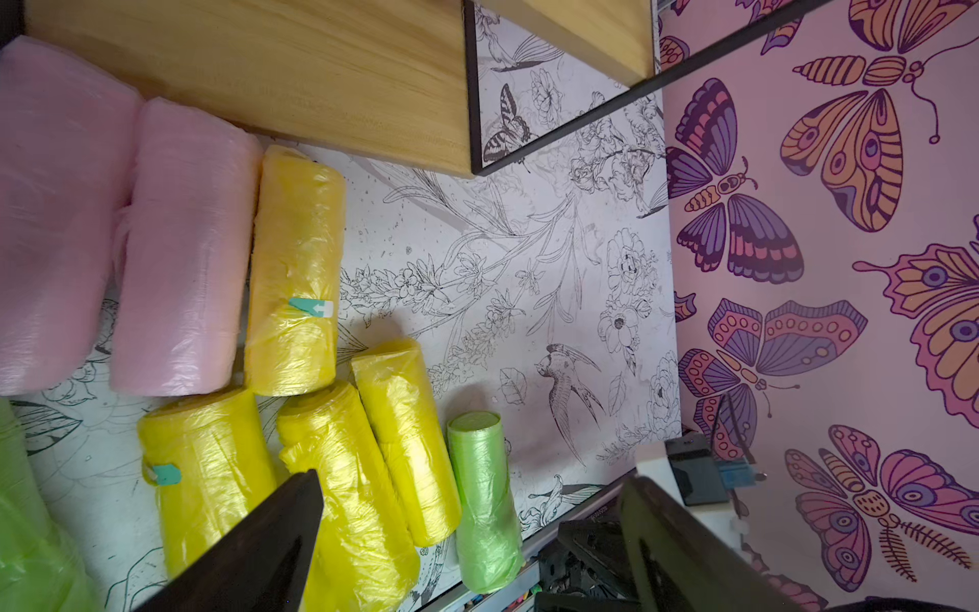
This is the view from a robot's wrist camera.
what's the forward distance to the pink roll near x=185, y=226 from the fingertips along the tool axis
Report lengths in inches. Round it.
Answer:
Around 4 in.
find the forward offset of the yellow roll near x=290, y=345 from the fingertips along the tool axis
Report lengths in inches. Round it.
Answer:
Around 4 in.
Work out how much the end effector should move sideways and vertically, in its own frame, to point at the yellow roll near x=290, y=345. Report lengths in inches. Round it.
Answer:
4 in left, 1 in down.
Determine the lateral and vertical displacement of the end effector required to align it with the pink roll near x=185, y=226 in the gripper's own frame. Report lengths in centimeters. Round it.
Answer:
15 cm left, 4 cm up.
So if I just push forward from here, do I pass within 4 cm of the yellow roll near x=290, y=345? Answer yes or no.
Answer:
No.
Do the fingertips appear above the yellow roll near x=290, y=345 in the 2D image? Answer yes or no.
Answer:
No.
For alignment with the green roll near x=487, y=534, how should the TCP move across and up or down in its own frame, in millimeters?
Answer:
12 mm right, 205 mm down.
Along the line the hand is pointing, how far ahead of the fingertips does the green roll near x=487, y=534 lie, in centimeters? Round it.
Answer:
Around 11 cm.
